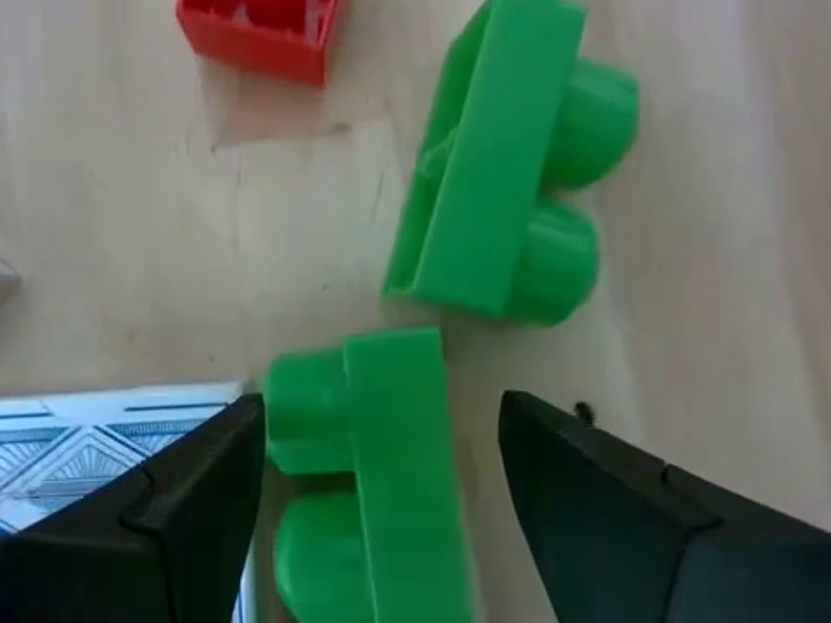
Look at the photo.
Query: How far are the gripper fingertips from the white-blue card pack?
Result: It's 2.5 inches.
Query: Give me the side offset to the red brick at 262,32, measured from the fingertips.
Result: 1.0 inches to the left, roughly.
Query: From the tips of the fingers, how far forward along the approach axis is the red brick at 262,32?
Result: Looks like 1.1 inches.
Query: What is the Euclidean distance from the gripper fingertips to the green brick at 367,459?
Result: Close to 0.4 inches.
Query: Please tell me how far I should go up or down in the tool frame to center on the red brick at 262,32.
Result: 2.8 inches up in the wrist view.
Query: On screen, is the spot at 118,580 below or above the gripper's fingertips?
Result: In the image, the spot at 118,580 is below the gripper's fingertips.
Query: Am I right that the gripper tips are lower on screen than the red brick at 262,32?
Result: Yes.
